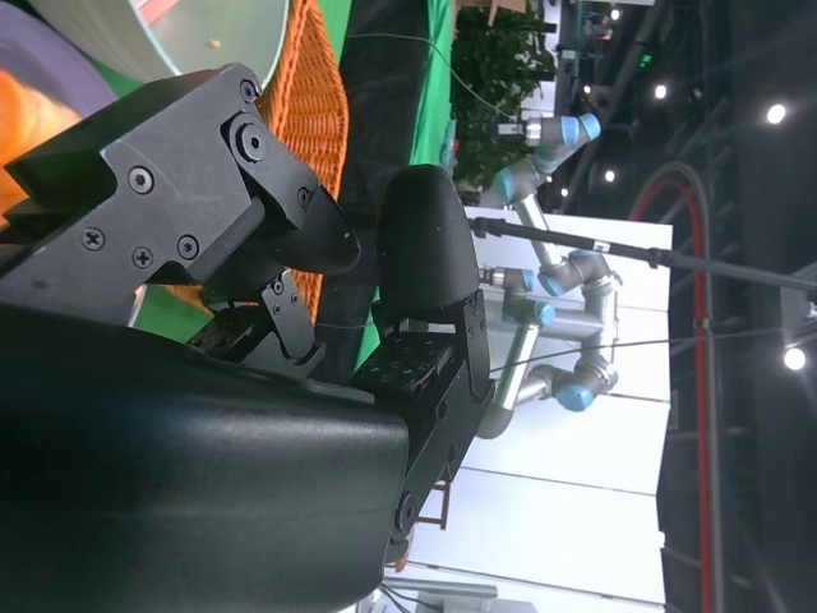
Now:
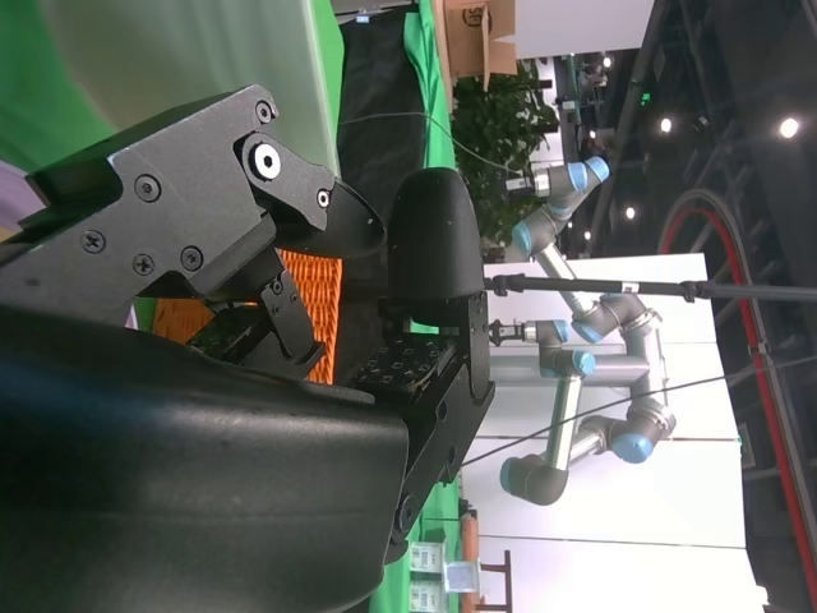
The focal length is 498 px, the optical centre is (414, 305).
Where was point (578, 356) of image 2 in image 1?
[540, 307]
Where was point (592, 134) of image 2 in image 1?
[587, 89]
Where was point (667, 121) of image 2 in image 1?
[662, 88]
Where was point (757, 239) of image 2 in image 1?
[723, 220]
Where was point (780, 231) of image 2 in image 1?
[746, 215]
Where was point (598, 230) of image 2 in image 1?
[575, 188]
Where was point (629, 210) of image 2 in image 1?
[609, 172]
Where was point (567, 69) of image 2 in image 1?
[574, 15]
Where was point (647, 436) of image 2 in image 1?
[590, 388]
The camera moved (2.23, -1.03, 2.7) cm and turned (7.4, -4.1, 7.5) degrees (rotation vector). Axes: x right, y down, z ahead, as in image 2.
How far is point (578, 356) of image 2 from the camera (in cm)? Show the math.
In image 1: (540, 307)
Lens distortion: small
Corrected for the turn = (540, 307) rotated by (-7.4, 4.1, -7.5) degrees = (583, 353)
Disparity in x = 583 - 578 = 5 px, too small to triangulate
Depth ≈ 139.6 cm
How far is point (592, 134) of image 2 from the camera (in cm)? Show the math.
In image 1: (587, 89)
Lens distortion: small
Corrected for the turn = (587, 89) rotated by (-7.4, 4.1, -7.5) degrees = (593, 135)
Disparity in x = 593 - 592 = 1 px, too small to triangulate
Depth ≈ 538.6 cm
